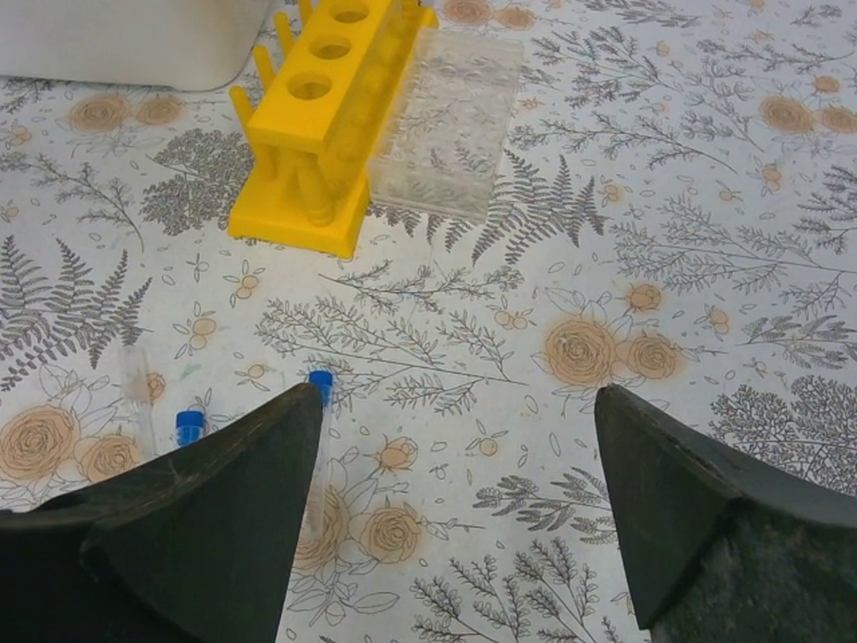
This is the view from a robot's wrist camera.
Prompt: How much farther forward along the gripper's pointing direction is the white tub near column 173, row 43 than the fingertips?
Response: 12.1 inches

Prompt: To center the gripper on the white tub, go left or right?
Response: left

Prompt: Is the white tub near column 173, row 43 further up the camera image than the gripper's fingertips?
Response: yes

